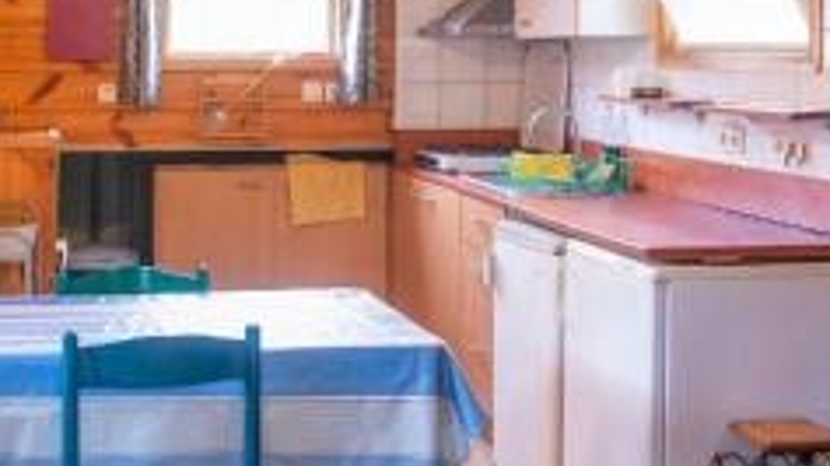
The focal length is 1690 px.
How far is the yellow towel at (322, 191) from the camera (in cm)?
736.7
